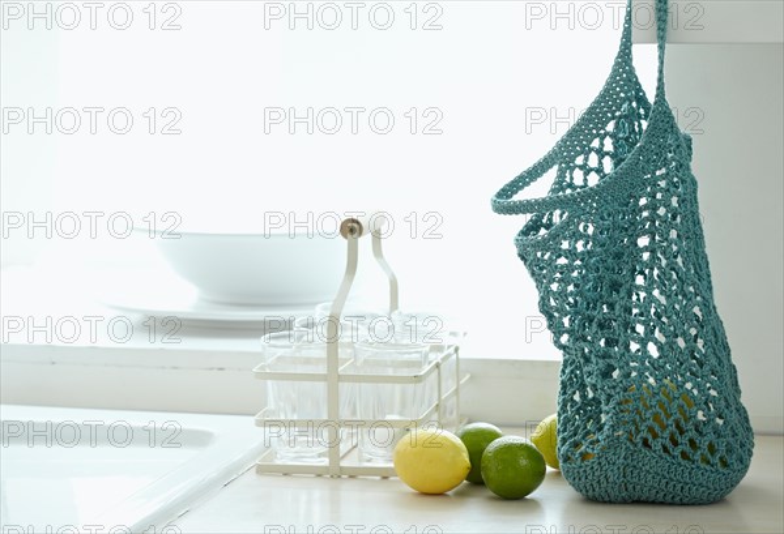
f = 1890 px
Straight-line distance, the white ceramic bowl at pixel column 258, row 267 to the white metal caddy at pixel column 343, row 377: 1.4 feet.
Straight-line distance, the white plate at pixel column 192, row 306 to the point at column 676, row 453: 2.5 feet.
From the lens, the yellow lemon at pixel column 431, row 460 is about 5.8 feet away.
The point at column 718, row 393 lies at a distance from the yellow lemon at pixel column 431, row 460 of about 0.9 feet.
